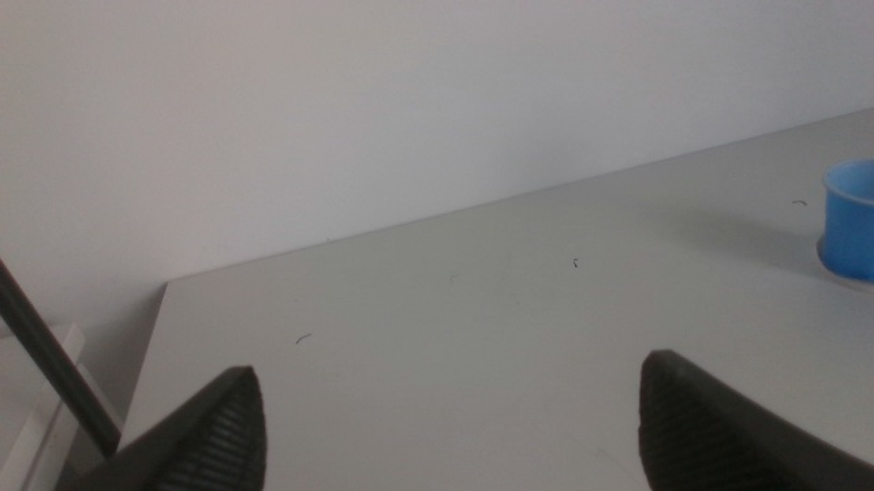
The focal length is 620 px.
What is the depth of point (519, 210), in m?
0.684
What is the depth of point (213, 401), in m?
0.099
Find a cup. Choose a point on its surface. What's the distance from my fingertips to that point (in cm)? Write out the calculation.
Where the fingertips would meet: pixel (457, 406), depth ≈ 11.9 cm
Cup: pixel (852, 217), depth ≈ 46.2 cm
Forward = object depth - fingertip depth = 46.2 - 11.9 = 34.3 cm
Right of the fingertips ≈ 30.6 cm
Down from the fingertips ≈ -5.2 cm
Straight-line distance = √(forward² + right² + down²) = √(34.3² + 30.6² + (-5.2)²) = 46.3 cm
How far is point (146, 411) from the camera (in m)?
0.514
